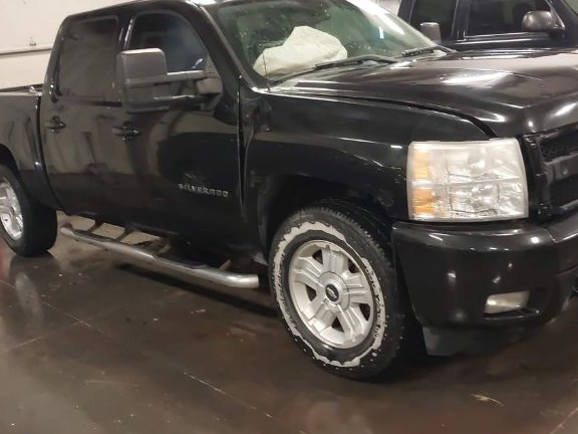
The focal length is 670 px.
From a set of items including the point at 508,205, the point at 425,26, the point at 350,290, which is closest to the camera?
the point at 508,205

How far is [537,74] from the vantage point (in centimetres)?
280

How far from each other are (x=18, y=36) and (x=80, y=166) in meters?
4.45

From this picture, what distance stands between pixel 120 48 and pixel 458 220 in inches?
93.5

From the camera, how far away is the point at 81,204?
178 inches

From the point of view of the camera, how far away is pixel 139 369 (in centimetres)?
344

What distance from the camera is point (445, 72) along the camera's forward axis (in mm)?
2943

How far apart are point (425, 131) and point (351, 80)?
1.97 feet

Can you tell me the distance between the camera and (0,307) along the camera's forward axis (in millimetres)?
4475

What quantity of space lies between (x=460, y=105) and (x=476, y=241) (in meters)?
0.51

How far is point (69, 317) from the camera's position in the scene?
419cm

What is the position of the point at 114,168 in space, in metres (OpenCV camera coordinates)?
(-1.05, -0.29, 4.03)

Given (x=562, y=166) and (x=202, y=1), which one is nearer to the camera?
(x=562, y=166)

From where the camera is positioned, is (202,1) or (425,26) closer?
(202,1)

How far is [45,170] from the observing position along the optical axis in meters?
4.69

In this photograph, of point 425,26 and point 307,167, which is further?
point 425,26

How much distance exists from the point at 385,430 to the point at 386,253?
70 cm

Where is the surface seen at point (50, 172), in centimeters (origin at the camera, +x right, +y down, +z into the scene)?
(-165, -31, 464)

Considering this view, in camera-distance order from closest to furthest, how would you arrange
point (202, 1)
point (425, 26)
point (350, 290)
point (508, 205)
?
point (508, 205)
point (350, 290)
point (202, 1)
point (425, 26)

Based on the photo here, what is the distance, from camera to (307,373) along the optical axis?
3.21 metres

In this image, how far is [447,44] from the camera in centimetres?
635

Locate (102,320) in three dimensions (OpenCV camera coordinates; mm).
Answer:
(-1128, 628, 4090)

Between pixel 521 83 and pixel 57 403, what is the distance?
2.52m
